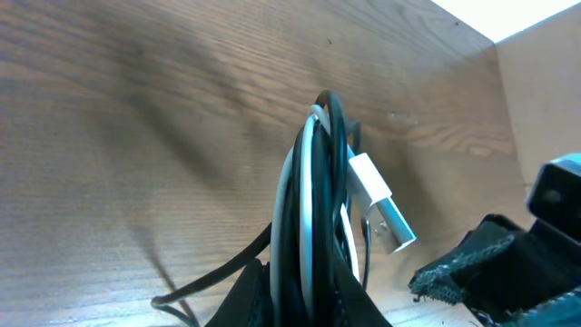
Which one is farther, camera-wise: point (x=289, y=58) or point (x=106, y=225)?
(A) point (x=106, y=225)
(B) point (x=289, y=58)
(B) point (x=289, y=58)
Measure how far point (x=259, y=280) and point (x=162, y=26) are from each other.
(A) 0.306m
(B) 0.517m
(A) 0.306m
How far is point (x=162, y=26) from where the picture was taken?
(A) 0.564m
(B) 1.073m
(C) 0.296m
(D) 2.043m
(C) 0.296m
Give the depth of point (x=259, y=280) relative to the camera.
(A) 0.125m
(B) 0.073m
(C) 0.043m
(B) 0.073m
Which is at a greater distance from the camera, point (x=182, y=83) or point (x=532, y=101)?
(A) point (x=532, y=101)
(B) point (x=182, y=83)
(A) point (x=532, y=101)
